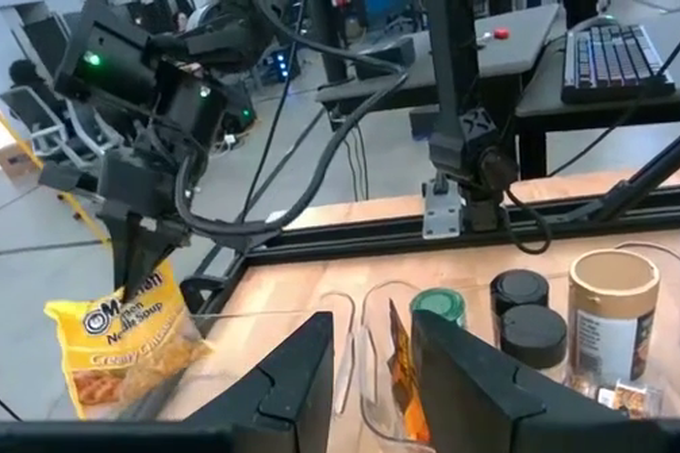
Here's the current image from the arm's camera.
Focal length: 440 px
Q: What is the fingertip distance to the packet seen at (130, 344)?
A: around 34.6 cm
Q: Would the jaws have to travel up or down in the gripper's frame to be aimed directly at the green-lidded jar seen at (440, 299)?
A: down
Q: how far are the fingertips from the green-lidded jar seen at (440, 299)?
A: around 26.3 cm
